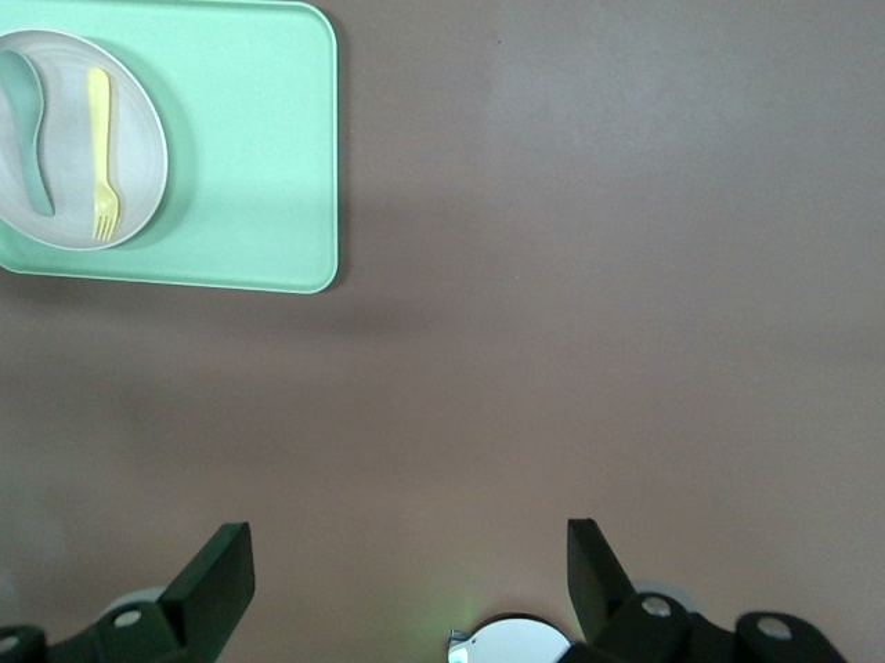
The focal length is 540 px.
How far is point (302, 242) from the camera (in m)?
0.541
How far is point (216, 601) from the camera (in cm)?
12.5
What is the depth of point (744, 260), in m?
0.516
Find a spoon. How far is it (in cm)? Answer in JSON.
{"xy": [25, 95], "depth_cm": 51.0}
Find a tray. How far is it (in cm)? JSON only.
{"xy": [238, 75], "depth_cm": 49.2}
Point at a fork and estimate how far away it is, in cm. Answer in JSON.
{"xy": [105, 196], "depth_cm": 53.4}
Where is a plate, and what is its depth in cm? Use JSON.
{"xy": [62, 55], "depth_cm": 49.5}
